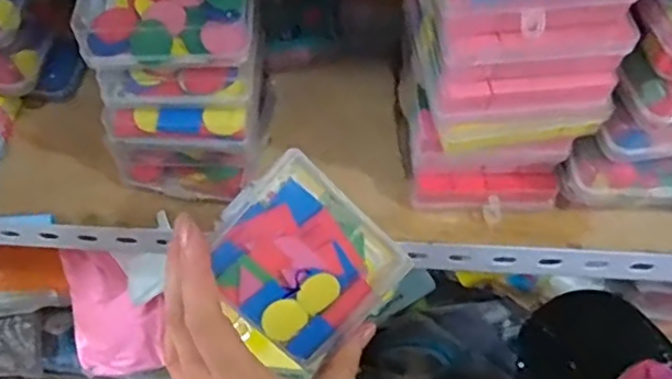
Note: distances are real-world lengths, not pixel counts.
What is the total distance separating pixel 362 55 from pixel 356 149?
0.236 ft

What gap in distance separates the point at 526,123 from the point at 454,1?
0.084 metres

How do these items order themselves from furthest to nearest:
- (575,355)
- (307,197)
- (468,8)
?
(575,355) > (307,197) > (468,8)

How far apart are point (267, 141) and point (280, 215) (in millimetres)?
105

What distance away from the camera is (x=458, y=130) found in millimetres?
334

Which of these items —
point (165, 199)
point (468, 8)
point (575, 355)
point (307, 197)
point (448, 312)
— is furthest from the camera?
point (448, 312)

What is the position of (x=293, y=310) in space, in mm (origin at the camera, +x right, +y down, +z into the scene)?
(-24, 64, 333)

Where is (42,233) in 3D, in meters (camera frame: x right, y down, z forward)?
(-0.184, 0.027, 0.374)

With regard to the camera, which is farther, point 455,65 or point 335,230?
point 335,230

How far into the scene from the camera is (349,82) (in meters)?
0.454

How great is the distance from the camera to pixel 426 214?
40.3cm

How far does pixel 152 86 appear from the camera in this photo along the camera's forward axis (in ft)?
1.152

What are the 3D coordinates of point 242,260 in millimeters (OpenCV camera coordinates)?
(-50, 37, 325)

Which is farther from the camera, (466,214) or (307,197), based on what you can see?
(466,214)

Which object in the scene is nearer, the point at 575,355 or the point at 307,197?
the point at 307,197

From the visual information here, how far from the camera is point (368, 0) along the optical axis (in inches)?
17.60

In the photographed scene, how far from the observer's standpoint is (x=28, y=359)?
0.683m

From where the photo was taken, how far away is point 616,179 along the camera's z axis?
372 mm

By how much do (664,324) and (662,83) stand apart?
15.47 inches

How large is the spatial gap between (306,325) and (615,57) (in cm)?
19.9

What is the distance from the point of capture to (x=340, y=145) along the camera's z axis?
17.19 inches

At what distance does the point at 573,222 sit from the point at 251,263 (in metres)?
0.205

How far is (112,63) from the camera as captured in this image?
1.094 feet
